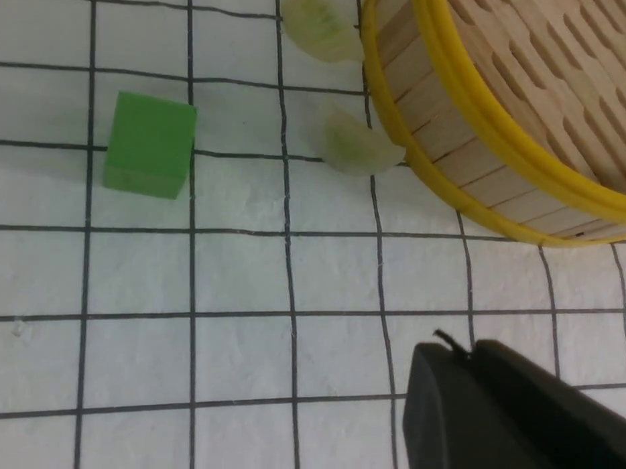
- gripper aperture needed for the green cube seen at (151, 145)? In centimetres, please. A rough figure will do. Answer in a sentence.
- Edge to edge, the green cube seen at (151, 145) spans 3 centimetres.
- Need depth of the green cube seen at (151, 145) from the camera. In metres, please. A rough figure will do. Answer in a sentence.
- Seen from the camera, the green cube seen at (151, 145) lies at a depth of 0.26 metres.
